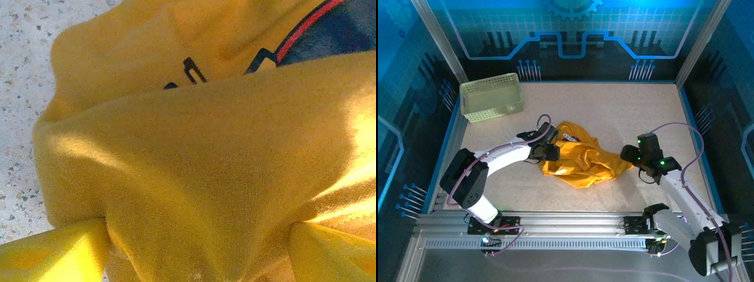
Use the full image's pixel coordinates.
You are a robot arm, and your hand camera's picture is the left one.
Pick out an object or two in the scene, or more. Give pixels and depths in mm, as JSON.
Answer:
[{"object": "t-shirt", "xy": [201, 179], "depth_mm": 89}]

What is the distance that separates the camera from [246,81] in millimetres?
90

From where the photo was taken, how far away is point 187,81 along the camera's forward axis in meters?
0.120

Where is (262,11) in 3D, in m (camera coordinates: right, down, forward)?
(0.036, -0.063, 0.123)

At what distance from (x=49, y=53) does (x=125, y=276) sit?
0.355 ft

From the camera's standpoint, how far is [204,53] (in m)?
0.124

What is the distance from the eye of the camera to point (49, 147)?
3.58 inches

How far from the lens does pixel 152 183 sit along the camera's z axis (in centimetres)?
9.2

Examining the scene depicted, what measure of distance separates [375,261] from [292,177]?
31 mm

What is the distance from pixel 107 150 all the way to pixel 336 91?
80 mm

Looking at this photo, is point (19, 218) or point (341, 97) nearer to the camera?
point (341, 97)

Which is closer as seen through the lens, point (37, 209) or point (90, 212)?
point (90, 212)

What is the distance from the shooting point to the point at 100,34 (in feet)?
0.382

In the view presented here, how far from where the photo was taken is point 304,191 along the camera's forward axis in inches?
3.44

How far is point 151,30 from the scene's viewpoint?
115mm

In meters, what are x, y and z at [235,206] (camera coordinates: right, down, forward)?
(0.016, 0.022, 0.087)

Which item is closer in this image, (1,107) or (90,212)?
(90,212)
